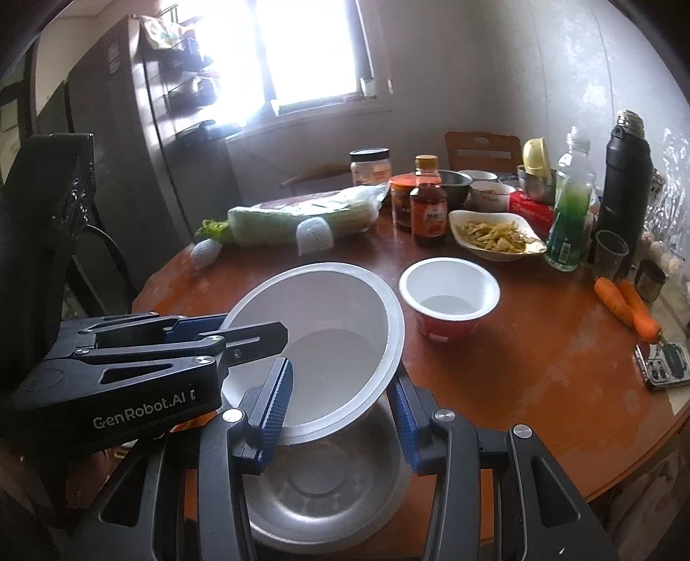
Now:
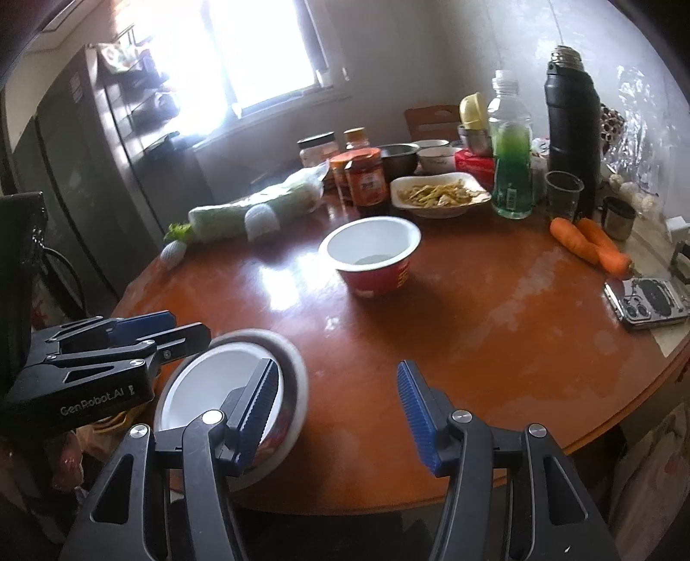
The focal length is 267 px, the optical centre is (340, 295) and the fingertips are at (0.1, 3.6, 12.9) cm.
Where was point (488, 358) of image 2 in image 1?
[545, 413]
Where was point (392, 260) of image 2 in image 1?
[478, 314]
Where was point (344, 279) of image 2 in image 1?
[417, 318]
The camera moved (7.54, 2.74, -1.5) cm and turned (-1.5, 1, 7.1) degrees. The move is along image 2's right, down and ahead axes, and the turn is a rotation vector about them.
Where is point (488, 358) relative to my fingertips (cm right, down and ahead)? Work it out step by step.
In image 1: (545, 413)
Lens distortion: too large to triangulate
Estimated depth ≈ 19.6 cm
Right of the camera ≈ 12.6 cm
Down from the camera ≈ 5.4 cm
From the fingertips = (right, down, depth) - fingertips = (12.6, 5.4, 19.6) - (0.1, 3.6, 12.9) = (12.5, 1.8, 6.7) cm
Between the fingers? no
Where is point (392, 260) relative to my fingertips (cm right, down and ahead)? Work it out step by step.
In image 1: (478, 314)
Lens distortion: too large to triangulate
Estimated depth ≈ 24.0 cm
Right of the camera = (x - centre x) * depth / focal length = (392 - 340) * 24.0 / 267 = 4.7 cm
Down from the camera = (y - centre y) * depth / focal length = (260 - 295) * 24.0 / 267 = -3.1 cm
From the fingertips = (right, down, depth) - fingertips = (4.7, -3.1, 24.0) - (0.1, 3.6, 12.9) = (4.6, -6.7, 11.1) cm
Between the fingers? no
